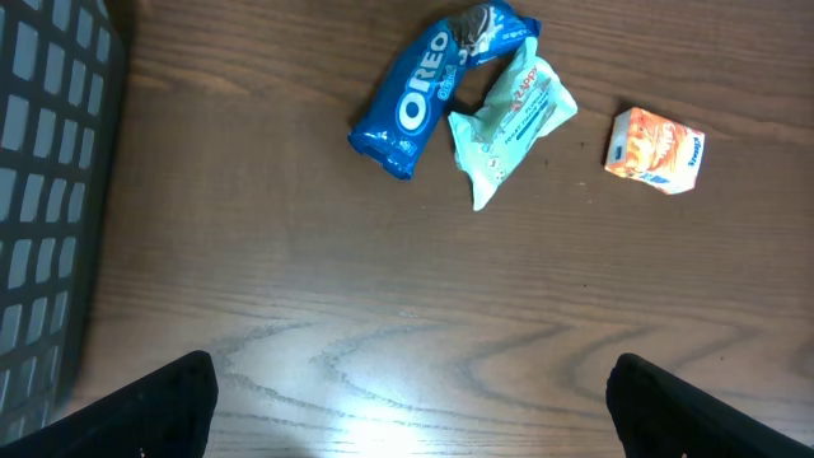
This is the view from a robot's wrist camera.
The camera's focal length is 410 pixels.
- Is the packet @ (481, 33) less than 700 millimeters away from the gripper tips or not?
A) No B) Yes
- B
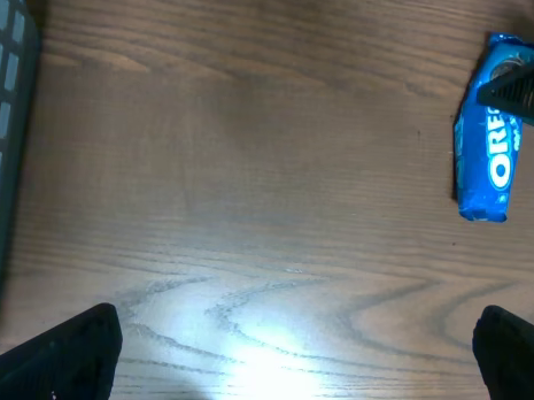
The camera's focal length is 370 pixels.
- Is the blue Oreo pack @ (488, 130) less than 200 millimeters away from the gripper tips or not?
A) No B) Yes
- A
